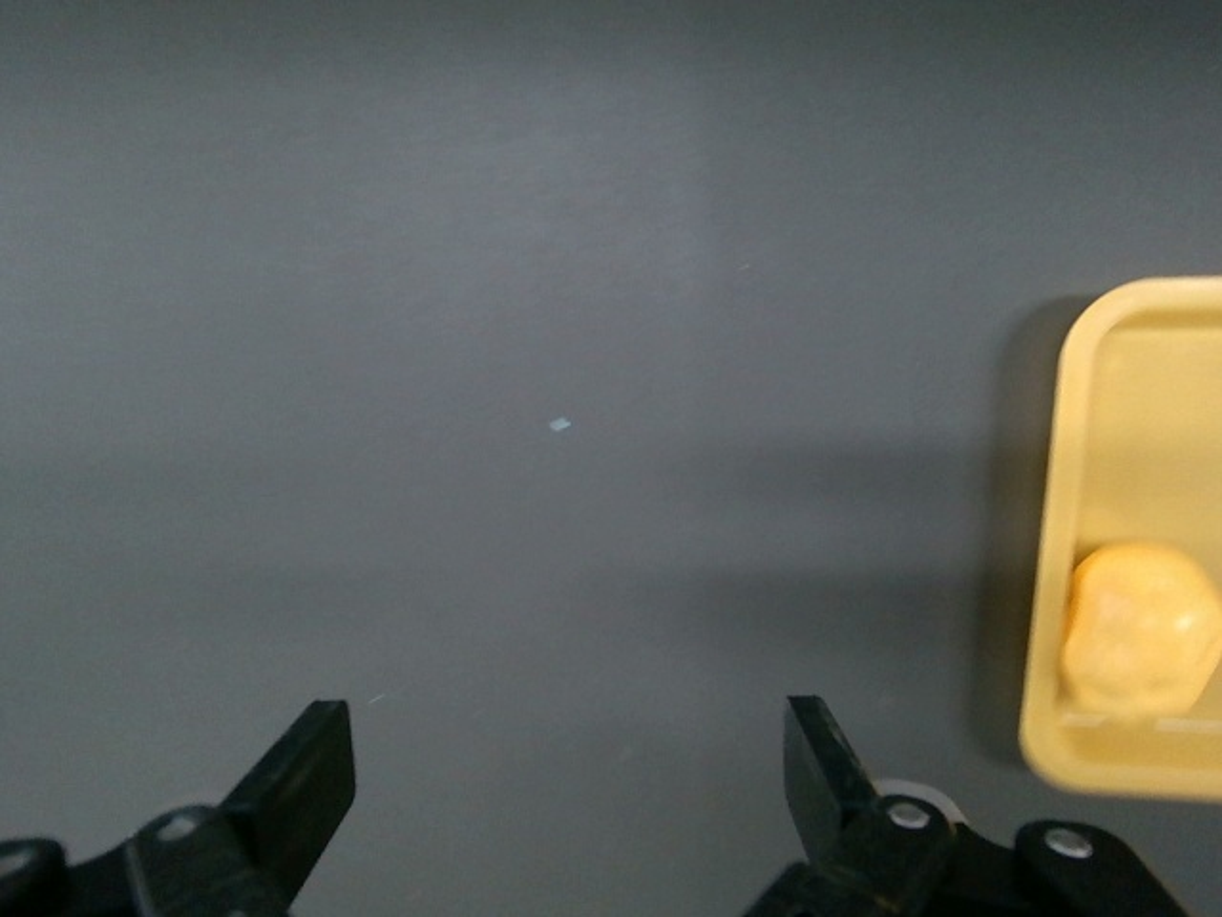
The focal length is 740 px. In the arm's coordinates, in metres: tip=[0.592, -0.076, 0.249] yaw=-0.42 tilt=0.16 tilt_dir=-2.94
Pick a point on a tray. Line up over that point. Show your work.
Tray: at (1152, 459)
Spot straight below the gripper: (658, 495)
Gap right in the picture ~ 0.253 m
Gap up in the picture ~ 0.023 m
Picture right, in the arm's axes = (cos(yaw), sin(yaw)) = (cos(-0.42), sin(-0.42)) = (0.913, -0.408)
Picture up, in the arm's axes = (-sin(yaw), cos(yaw)) = (0.408, 0.913)
Move = gap right * picture right + gap up * picture up = 0.253 * (0.913, -0.408) + 0.023 * (0.408, 0.913) = (0.240, -0.082) m
Target = tip + move = (0.592, -0.076) + (0.240, -0.082) = (0.832, -0.158) m
Distance to move = sqrt(0.240**2 + (-0.082)**2) = 0.254 m
Lined up before the move (within 0.02 m)? 0.254 >= 0.02, so no
